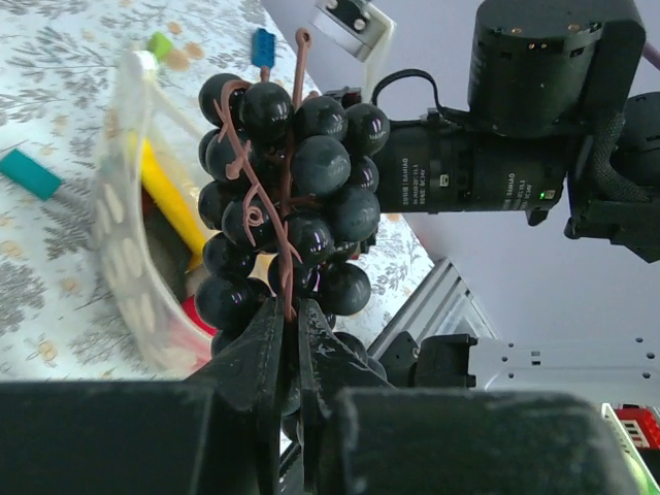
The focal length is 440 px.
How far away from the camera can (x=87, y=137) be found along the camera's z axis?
0.455 metres

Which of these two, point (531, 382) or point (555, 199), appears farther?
point (531, 382)

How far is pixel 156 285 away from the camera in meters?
0.318

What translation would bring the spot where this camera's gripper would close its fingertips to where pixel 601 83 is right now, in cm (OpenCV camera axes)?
(13.7, -9.6, 6.3)

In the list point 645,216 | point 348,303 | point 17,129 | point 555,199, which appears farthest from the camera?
point 17,129

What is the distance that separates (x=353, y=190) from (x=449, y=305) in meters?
0.677

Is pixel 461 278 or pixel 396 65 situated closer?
pixel 396 65

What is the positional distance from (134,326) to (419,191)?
27.2 centimetres

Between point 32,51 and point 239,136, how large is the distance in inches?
18.36

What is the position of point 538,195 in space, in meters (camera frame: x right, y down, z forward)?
(0.117, -0.029, 0.259)

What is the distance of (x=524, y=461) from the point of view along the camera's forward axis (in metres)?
0.031

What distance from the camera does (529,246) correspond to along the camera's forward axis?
0.740 meters

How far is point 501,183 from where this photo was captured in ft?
0.847

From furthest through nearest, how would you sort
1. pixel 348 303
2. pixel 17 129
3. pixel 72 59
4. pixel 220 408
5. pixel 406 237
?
pixel 406 237 > pixel 72 59 > pixel 17 129 > pixel 348 303 > pixel 220 408

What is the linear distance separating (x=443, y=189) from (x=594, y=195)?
2.96 inches

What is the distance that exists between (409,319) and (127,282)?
452 millimetres

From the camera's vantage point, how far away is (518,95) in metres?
0.215

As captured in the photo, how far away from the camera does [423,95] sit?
708mm

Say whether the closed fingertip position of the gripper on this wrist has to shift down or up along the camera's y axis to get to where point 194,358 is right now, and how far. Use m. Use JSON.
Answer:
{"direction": "down", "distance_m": 0.077}

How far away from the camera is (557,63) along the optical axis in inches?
7.84

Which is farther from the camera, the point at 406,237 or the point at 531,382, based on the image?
the point at 406,237

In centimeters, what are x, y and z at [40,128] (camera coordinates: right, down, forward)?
(-29.3, -12.1, 42.6)

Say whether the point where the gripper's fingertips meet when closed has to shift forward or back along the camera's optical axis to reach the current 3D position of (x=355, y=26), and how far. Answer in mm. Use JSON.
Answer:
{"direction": "forward", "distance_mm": 94}

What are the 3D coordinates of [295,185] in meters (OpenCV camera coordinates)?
(-0.011, -0.019, 0.135)

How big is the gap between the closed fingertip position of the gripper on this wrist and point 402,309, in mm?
566

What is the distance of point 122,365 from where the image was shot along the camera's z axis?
0.398 metres

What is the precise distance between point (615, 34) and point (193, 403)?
0.231 m
